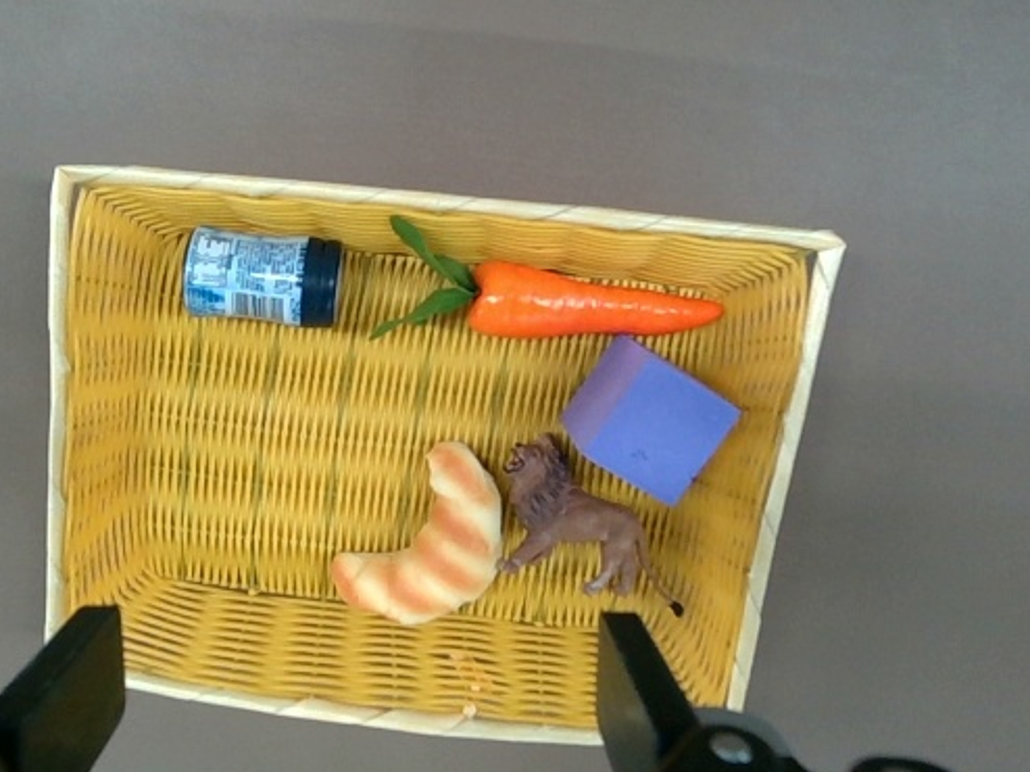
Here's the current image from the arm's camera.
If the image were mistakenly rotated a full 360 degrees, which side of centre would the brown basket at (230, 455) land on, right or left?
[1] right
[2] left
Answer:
2
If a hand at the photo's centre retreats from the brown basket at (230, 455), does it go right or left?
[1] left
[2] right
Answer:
2
